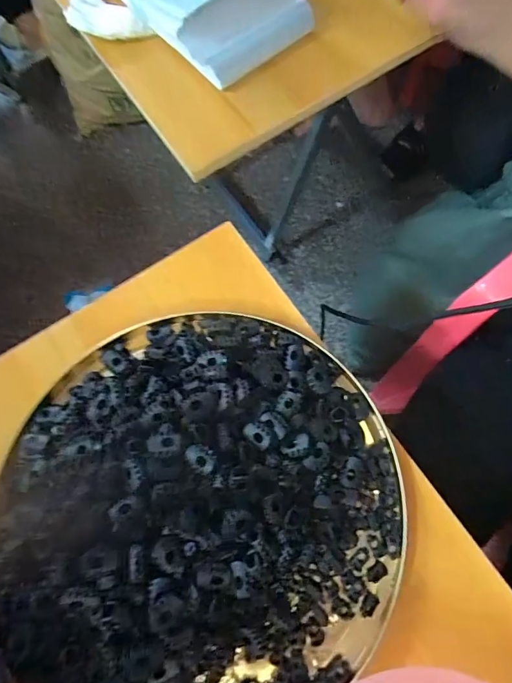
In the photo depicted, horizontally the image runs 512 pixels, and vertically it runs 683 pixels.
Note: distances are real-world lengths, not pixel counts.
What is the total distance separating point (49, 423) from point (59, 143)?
126.6 centimetres

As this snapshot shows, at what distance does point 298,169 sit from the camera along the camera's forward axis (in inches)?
38.74

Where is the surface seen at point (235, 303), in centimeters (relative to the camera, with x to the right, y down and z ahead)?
(-1.6, -3.5, 37.6)

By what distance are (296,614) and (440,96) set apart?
996mm

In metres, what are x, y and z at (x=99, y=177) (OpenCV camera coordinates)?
(-0.390, -0.420, 1.103)

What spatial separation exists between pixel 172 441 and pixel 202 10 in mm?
348

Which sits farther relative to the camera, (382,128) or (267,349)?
(382,128)

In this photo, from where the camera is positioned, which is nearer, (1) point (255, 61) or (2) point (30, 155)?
(1) point (255, 61)

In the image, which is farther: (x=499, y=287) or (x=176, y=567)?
(x=499, y=287)

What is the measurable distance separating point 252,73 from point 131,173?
77.6 centimetres

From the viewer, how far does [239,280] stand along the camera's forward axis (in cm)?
38.1

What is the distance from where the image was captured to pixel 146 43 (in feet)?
1.415

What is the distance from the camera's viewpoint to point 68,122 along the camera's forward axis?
1.261 meters

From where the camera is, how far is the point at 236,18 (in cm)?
36.0

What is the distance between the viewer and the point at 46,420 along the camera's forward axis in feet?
1.155

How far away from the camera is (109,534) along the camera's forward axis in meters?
0.278

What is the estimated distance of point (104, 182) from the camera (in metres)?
1.108

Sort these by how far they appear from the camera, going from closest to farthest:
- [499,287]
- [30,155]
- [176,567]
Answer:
1. [176,567]
2. [499,287]
3. [30,155]

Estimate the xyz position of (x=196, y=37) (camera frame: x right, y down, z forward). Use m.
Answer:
(-0.049, -0.264, 0.363)

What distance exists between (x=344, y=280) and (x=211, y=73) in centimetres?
60.0

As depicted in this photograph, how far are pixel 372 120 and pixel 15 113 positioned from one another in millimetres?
1019

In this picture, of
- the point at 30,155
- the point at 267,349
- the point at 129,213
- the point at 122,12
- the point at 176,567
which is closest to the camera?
the point at 176,567

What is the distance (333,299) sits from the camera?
90.7cm
